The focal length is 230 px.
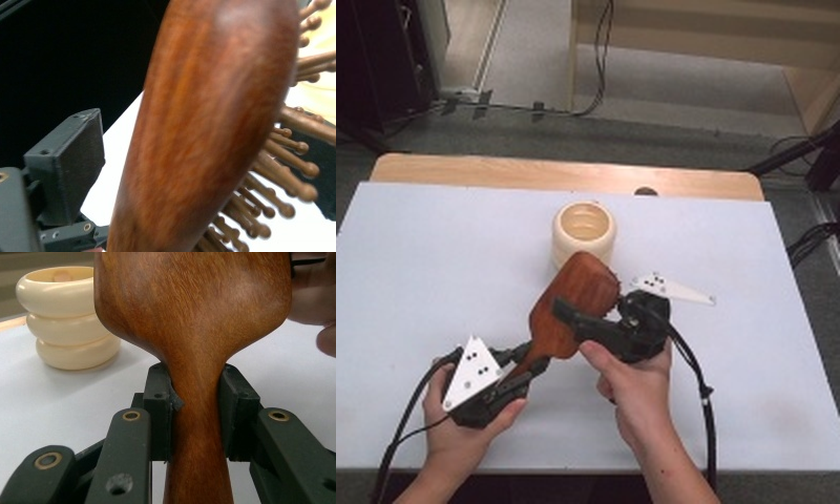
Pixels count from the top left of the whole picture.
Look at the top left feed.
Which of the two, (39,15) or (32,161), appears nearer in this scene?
(32,161)

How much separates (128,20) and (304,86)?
3.840 feet

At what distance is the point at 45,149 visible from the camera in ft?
0.23

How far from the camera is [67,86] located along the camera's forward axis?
112.7cm

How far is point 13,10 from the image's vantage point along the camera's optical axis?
88.6cm

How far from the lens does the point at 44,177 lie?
0.07m

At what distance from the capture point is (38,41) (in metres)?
1.00

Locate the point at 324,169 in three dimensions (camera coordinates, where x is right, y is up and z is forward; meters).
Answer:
(0.056, -0.016, 0.080)

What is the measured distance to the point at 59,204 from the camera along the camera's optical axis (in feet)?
0.24

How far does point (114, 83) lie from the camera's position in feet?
4.09

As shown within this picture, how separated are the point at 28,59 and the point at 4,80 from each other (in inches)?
5.22

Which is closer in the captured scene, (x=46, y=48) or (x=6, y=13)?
(x=6, y=13)

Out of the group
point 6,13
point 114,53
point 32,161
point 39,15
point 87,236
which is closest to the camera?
point 32,161

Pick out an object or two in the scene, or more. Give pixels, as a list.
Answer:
- hairbrush [209, 125]
- bristle pins [288, 157]

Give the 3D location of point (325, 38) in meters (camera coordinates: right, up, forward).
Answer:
(0.135, 0.075, 0.191)

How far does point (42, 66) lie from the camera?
1043 millimetres

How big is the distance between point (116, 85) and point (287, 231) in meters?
1.18

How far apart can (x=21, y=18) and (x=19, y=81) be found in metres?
0.26
